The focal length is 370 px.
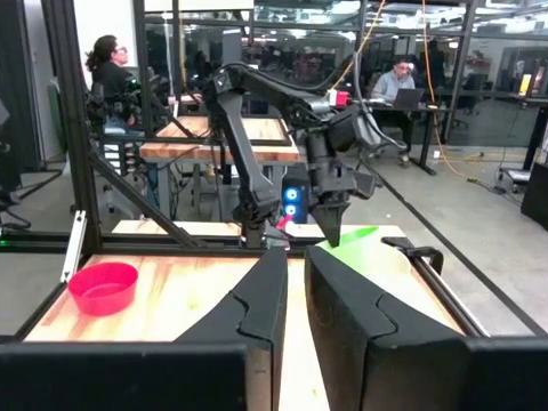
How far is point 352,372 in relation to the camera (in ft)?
0.22

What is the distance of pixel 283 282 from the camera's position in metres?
0.08

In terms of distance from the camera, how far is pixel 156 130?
206.3 centimetres

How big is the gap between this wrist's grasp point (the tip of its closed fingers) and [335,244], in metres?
0.56

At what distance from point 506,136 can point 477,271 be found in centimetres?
282.0

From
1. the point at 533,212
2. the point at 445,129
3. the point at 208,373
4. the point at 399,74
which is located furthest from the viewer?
the point at 445,129

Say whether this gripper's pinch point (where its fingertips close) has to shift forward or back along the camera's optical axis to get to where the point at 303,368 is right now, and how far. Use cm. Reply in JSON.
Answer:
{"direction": "forward", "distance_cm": 44.6}

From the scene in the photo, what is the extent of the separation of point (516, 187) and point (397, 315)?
4.85m

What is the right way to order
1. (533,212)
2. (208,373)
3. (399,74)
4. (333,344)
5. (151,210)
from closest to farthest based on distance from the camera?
(208,373) → (333,344) → (151,210) → (533,212) → (399,74)

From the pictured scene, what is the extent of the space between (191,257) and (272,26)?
4164 millimetres

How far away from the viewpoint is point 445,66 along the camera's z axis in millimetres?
4376

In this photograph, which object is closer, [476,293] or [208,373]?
[208,373]

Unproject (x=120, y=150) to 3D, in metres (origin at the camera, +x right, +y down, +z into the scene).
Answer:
(-0.802, -0.289, 1.922)

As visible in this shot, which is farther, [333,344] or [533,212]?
[533,212]

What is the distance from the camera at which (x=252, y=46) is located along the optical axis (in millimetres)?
4351

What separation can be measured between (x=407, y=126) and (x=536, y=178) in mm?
1572

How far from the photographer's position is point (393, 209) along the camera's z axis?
346.3 cm

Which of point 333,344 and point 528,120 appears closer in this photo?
point 333,344

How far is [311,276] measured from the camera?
0.303 ft

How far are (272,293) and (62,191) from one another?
397.0 centimetres

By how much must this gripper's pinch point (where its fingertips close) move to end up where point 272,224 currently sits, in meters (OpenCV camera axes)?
(-0.013, 0.028, 0.810)

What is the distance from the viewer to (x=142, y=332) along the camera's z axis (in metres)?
0.61

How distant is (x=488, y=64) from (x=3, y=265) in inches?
198.74

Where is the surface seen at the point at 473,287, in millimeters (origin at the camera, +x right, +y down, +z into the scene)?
(1269, 520, 2368)

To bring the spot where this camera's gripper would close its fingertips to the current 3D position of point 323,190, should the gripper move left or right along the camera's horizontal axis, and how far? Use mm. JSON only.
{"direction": "right", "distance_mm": 71}

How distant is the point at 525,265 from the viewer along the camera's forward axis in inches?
104.32

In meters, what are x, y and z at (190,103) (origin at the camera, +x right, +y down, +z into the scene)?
(-0.651, -0.793, 2.867)
